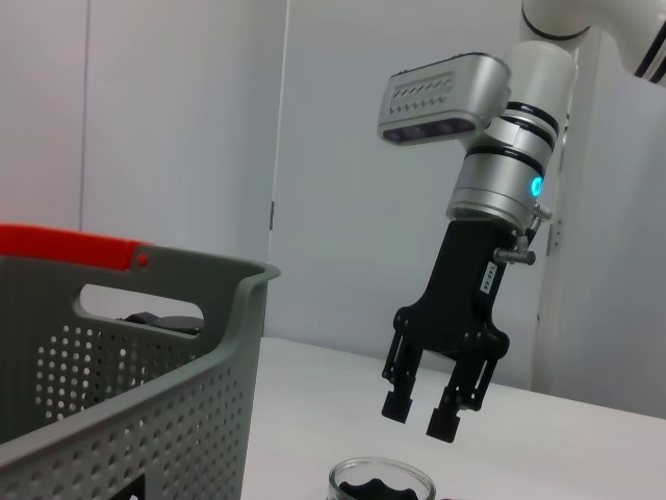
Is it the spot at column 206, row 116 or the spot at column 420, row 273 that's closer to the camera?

spot at column 206, row 116

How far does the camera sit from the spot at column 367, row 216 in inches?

35.9

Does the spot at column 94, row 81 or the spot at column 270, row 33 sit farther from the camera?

spot at column 270, row 33

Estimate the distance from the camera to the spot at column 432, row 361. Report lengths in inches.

35.7

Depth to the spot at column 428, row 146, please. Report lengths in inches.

34.4

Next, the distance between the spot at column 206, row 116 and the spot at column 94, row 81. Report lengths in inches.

7.3

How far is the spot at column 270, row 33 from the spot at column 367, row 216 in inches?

11.1

